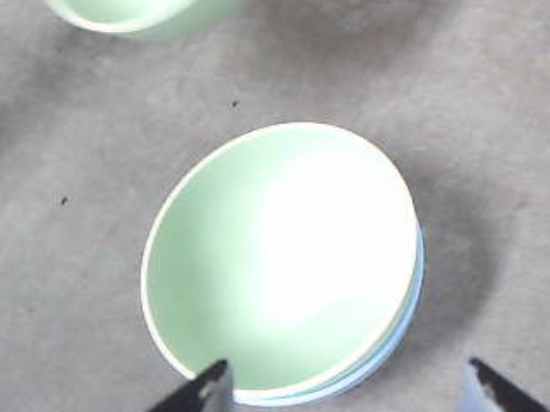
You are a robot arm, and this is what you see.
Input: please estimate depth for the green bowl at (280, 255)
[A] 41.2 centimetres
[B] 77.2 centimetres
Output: A
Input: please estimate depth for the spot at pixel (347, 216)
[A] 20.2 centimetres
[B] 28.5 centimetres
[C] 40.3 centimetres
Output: C
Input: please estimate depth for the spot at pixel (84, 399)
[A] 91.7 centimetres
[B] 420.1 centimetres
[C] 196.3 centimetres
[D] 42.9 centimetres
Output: D
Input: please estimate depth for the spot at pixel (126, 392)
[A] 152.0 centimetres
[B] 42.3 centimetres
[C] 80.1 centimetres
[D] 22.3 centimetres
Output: B
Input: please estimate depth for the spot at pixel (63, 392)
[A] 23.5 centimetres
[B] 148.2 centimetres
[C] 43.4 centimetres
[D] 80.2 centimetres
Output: C
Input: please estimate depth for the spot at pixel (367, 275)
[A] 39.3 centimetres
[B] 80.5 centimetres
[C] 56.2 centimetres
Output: A
